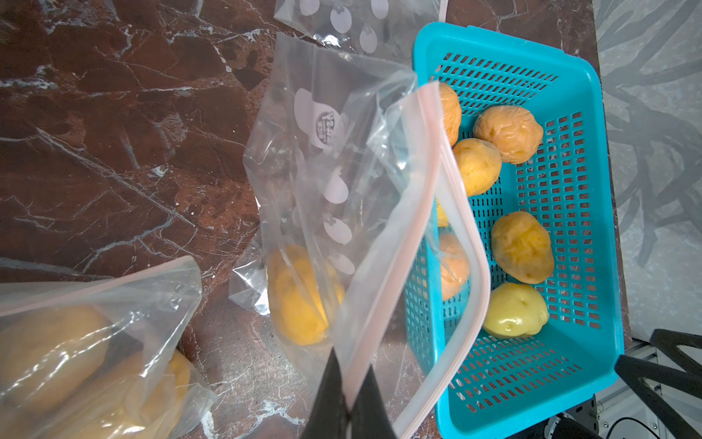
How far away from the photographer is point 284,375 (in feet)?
0.86

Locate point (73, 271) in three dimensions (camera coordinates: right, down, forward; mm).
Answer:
(-237, 43, 211)

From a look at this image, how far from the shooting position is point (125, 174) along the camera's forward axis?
8.84 inches

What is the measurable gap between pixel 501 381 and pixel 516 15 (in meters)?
0.52

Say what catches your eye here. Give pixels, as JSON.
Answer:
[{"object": "clear zipper bag", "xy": [342, 171]}]

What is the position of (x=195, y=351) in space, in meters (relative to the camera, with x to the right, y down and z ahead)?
(-0.149, 0.120, 0.237)

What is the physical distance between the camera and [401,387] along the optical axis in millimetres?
307

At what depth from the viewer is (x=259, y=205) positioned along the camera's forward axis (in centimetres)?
26.2

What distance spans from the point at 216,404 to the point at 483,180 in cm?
36.2

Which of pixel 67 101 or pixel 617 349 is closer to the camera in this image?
pixel 67 101

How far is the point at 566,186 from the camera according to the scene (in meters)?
0.32

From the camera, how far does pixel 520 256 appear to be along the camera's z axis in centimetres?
31.3

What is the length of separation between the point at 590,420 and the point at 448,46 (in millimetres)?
574

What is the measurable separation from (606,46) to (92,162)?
34.67 inches

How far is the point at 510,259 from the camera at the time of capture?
0.32m

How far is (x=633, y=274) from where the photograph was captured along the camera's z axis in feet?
1.67

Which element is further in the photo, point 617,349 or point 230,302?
point 617,349
